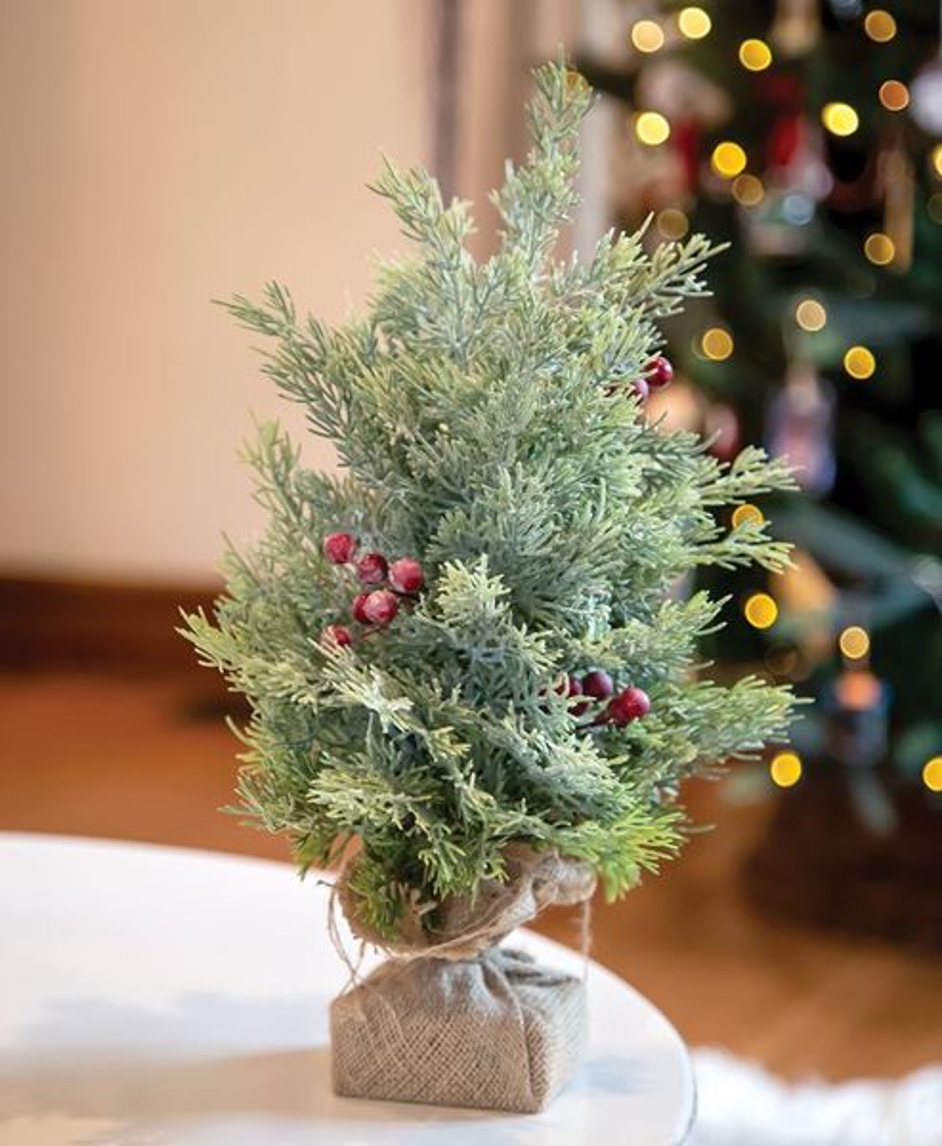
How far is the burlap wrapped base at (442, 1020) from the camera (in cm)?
89.6
